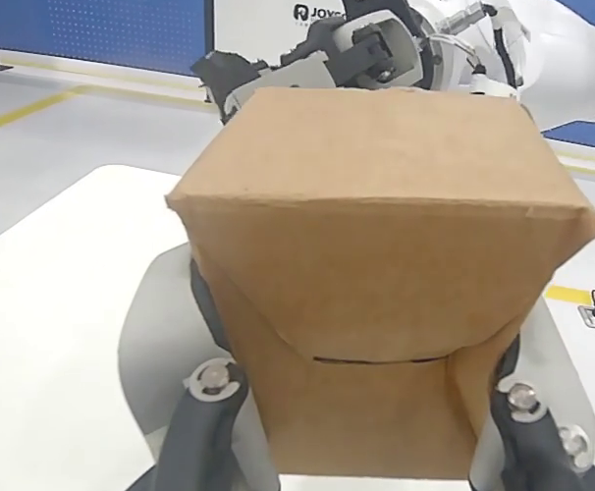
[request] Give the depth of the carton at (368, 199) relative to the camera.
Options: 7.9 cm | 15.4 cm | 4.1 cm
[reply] 7.9 cm
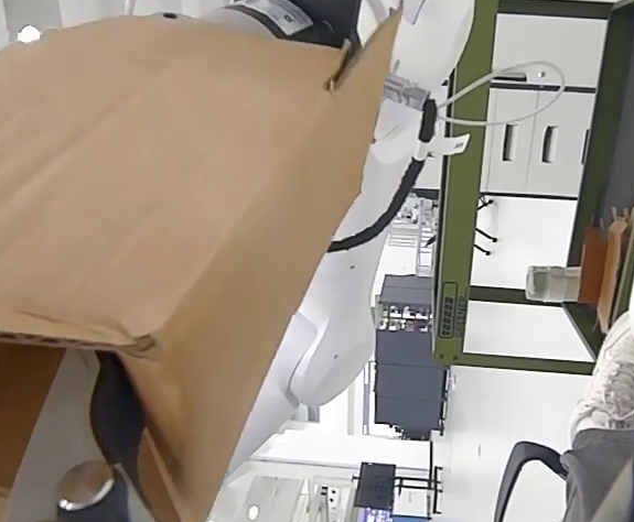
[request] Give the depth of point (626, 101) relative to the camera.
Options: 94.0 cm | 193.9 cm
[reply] 94.0 cm
